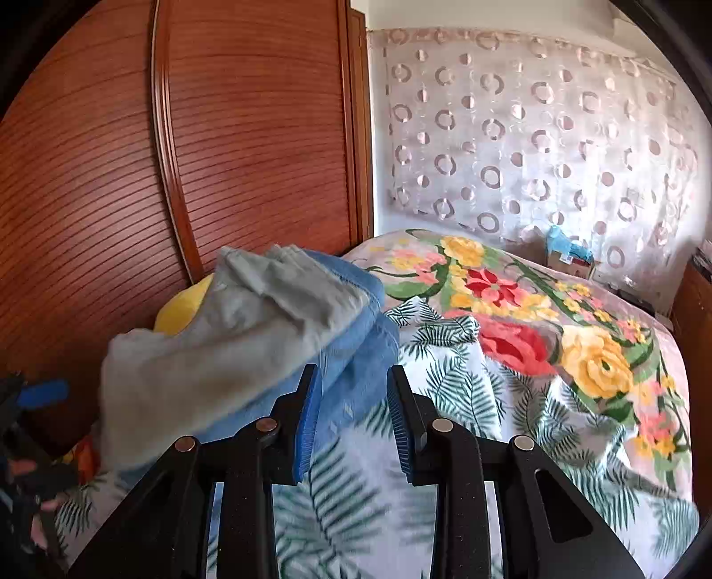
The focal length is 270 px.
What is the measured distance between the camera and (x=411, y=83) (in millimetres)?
1358

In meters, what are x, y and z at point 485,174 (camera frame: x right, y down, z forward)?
(0.802, -0.806, 1.437)

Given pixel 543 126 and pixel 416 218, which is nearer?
pixel 543 126

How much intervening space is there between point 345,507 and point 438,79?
1.963m

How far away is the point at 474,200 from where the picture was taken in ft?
5.167

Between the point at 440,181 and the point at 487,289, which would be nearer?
the point at 487,289

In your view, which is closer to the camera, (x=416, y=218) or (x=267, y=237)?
(x=267, y=237)

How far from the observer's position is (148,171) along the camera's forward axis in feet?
1.548

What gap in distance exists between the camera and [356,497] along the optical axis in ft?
0.637

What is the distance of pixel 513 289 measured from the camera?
85.2cm

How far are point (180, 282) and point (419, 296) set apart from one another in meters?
0.701

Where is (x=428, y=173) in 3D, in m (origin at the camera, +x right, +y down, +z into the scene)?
(0.493, -0.888, 1.683)

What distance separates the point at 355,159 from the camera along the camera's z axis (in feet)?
3.356

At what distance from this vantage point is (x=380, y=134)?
172.5 cm

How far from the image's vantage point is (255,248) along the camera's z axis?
32.15 inches

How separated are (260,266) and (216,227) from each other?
52.2 centimetres

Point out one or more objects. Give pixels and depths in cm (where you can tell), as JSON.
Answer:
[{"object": "jeans", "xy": [356, 356]}, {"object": "grey-green pants", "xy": [214, 356], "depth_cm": 21.1}, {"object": "floral blanket", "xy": [556, 339], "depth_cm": 64.0}]

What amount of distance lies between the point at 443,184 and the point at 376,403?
1.742 m
